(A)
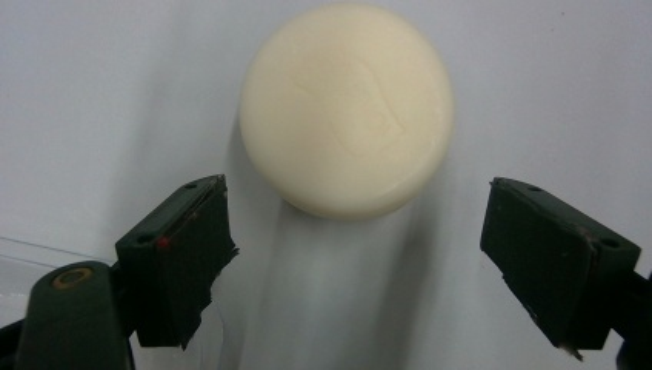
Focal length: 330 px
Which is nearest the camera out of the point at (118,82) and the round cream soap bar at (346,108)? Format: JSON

{"estimate": "round cream soap bar at (346,108)"}

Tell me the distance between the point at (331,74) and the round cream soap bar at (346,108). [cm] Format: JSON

{"estimate_cm": 1.1}

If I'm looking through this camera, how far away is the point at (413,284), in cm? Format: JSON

{"estimate_cm": 12.9}

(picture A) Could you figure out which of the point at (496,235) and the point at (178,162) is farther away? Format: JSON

{"estimate": "point at (178,162)"}

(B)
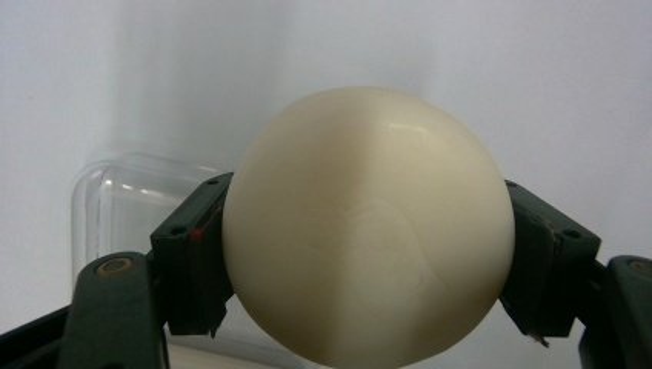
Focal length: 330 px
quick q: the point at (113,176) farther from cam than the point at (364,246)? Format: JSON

{"estimate": true}

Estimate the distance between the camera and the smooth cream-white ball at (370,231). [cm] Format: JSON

{"estimate_cm": 7.0}

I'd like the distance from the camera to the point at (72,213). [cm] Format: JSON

{"estimate_cm": 17.5}

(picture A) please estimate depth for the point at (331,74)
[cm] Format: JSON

{"estimate_cm": 9.6}

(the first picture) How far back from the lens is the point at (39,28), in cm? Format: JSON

{"estimate_cm": 14.1}

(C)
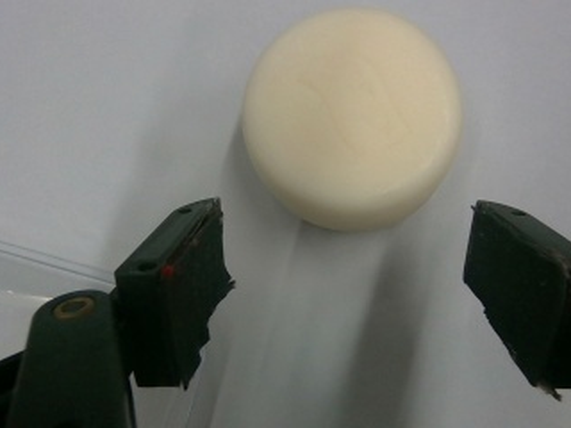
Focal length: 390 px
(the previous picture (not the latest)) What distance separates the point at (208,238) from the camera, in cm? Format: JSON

{"estimate_cm": 7.5}

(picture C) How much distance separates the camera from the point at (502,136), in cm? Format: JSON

{"estimate_cm": 13.6}

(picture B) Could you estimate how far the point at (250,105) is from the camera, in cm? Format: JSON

{"estimate_cm": 15.5}

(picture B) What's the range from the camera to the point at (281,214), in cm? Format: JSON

{"estimate_cm": 7.1}

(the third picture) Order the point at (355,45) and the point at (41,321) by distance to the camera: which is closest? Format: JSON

{"estimate": "point at (41,321)"}

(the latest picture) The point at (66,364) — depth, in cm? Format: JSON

{"estimate_cm": 5.7}

